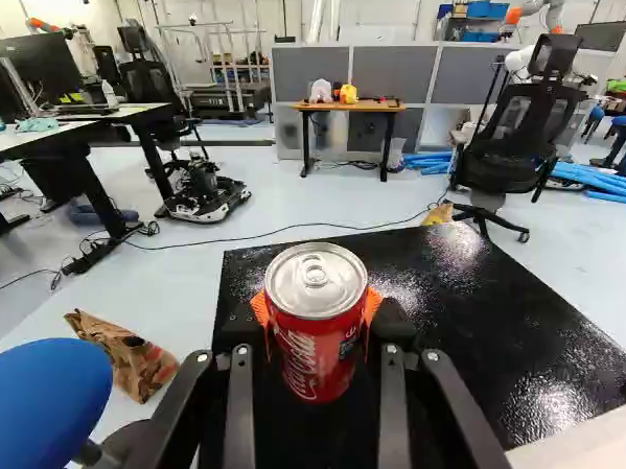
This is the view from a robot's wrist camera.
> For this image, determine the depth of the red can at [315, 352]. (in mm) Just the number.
141
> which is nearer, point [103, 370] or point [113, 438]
point [103, 370]
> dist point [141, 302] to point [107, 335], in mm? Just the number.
547
